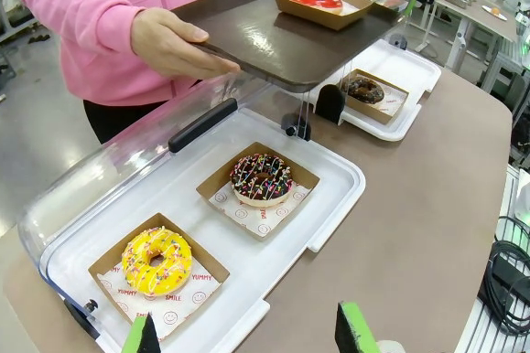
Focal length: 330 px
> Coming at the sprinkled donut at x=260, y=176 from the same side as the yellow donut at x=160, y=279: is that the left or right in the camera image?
left
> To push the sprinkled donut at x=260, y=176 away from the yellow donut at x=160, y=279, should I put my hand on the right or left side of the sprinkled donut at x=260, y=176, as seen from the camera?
left
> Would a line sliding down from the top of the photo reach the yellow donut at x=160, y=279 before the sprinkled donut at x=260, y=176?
no
